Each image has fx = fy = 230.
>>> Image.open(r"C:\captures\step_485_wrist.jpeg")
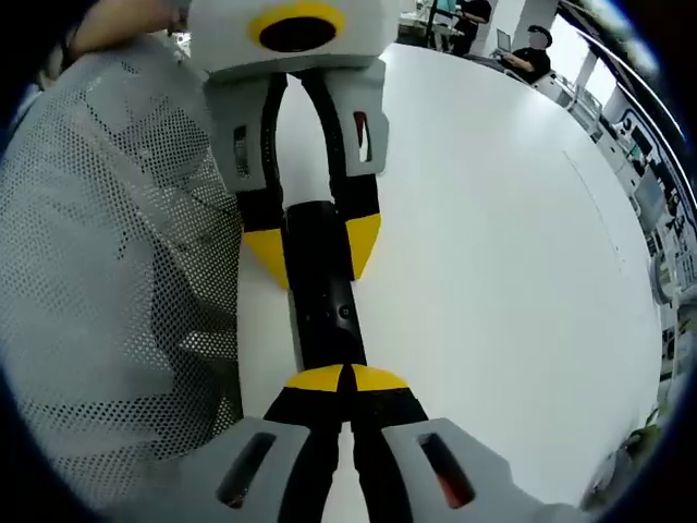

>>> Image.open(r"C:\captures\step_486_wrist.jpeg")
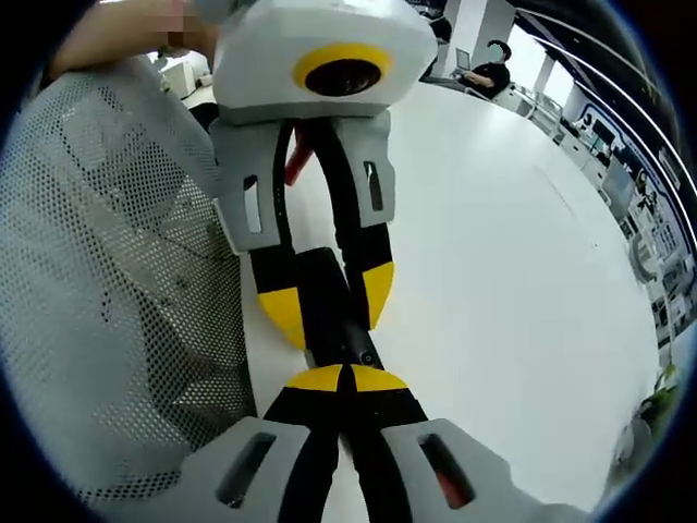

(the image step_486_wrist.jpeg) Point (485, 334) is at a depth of fifteen centimetres.
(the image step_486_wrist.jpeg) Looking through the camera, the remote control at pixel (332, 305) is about thirteen centimetres away.
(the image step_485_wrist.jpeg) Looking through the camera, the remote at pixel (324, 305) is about thirteen centimetres away.
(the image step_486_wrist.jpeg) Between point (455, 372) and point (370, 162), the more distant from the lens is point (455, 372).
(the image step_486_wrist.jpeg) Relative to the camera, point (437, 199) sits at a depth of twenty-three centimetres.
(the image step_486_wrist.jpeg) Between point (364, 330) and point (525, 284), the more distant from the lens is point (525, 284).
